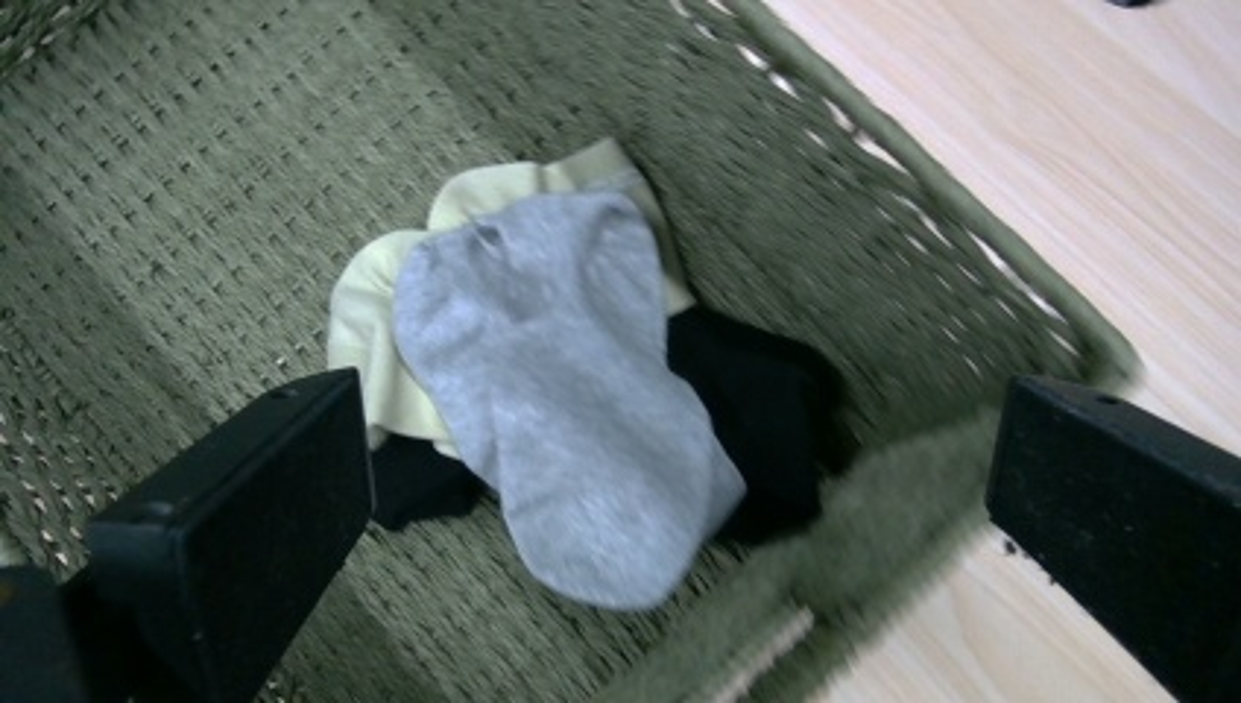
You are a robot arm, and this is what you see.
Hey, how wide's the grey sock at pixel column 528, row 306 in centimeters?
7.7
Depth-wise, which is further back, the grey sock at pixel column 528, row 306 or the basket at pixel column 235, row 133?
basket
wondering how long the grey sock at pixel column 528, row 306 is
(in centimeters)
12.9
